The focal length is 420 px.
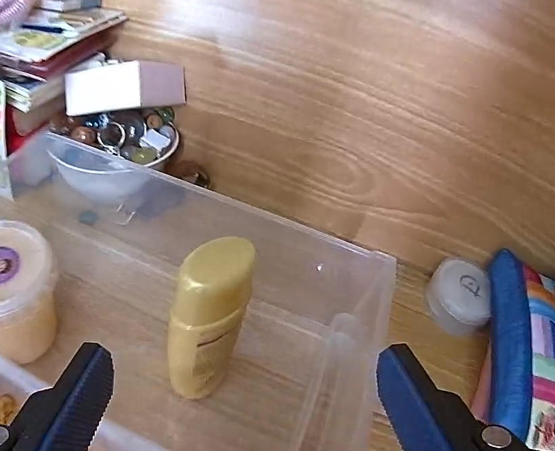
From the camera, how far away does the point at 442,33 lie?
25.7 cm

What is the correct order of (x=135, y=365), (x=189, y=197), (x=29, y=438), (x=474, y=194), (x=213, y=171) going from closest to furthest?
(x=29, y=438) → (x=135, y=365) → (x=189, y=197) → (x=474, y=194) → (x=213, y=171)

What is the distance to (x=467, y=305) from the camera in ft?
1.02

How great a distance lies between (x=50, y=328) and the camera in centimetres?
21.5

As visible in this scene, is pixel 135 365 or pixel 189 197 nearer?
pixel 135 365

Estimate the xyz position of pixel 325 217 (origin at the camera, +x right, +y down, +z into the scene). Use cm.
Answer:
(4.2, -0.7, 36.9)

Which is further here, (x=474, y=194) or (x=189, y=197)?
(x=474, y=194)

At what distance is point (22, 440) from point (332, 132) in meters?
0.30

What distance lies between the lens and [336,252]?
0.830 feet

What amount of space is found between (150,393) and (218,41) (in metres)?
0.26

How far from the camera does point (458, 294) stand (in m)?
0.32

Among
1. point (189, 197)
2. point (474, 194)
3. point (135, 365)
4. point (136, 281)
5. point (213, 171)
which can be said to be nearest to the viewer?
point (135, 365)

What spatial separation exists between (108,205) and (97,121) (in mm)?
73

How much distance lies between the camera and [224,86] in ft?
1.08

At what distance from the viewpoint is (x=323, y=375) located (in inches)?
10.25

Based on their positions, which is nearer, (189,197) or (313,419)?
(313,419)

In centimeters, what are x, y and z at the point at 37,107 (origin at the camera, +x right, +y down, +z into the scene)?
(-18.3, -9.4, 27.9)

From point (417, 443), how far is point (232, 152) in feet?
1.01

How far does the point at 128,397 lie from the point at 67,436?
0.16 m

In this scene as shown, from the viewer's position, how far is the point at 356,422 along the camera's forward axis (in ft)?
0.54

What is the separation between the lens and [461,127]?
291 millimetres

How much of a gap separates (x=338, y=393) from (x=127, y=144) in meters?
0.23

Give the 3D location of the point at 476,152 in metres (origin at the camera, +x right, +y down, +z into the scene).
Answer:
(0.154, -0.057, 0.297)
